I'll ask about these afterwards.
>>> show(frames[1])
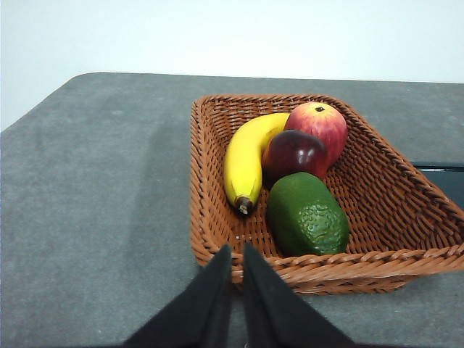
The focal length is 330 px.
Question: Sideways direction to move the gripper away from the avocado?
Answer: Left.

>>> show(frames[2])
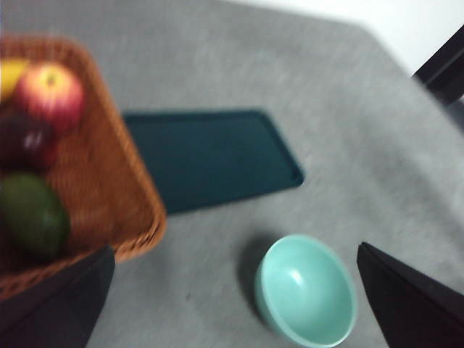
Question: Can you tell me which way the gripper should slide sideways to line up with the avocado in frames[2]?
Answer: Left.

